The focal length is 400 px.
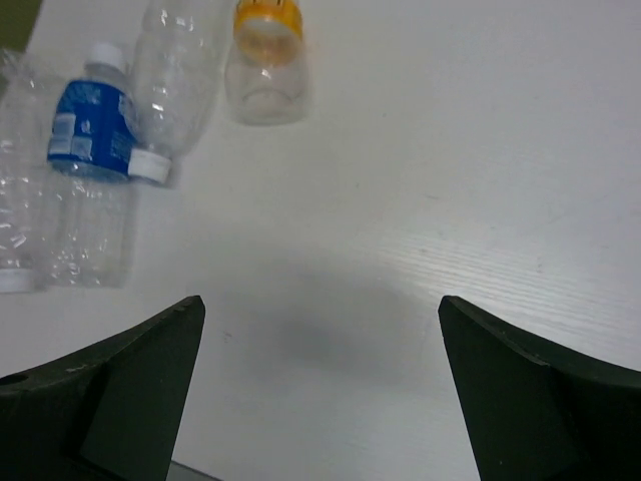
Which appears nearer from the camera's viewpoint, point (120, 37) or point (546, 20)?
point (546, 20)

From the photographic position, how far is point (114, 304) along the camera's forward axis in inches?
14.02

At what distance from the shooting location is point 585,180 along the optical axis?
0.995 ft

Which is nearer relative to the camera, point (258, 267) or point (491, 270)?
point (491, 270)

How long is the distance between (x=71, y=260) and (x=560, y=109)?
0.45 metres

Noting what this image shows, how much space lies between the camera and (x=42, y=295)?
0.37 meters

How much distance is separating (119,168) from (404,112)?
0.24 meters

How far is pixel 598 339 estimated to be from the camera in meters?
0.29

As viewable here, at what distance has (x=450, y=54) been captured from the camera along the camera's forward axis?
33.2 cm

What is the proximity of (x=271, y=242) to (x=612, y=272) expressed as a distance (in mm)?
267

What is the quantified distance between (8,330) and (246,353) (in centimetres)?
24.0

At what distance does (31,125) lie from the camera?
38.7 centimetres

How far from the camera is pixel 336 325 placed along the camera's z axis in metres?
0.32

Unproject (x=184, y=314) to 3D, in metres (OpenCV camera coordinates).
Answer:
(-0.047, 0.024, 0.131)

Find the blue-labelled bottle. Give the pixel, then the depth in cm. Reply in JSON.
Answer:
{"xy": [92, 128], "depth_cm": 31.3}

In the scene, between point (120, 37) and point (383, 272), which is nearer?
point (383, 272)

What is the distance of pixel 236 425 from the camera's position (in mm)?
327

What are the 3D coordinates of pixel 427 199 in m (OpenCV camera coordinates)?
(0.083, -0.035, 0.320)
